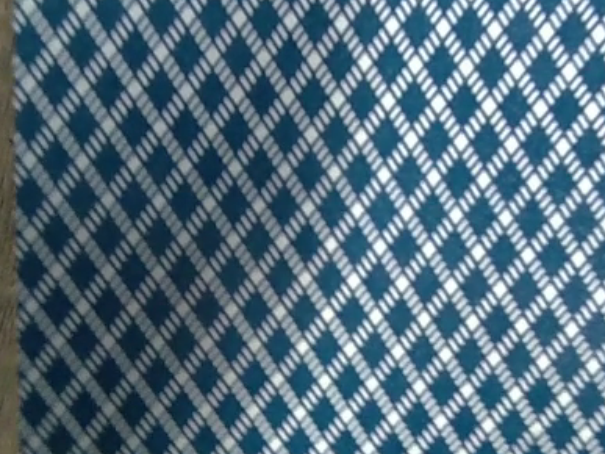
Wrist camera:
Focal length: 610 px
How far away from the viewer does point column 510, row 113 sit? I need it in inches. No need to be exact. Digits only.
2
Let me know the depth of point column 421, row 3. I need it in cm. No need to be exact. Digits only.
5
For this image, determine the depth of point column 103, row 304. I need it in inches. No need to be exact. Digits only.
2
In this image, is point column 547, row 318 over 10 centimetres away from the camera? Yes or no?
No
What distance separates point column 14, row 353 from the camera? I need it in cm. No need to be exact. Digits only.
10
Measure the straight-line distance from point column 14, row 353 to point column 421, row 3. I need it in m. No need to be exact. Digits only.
0.08
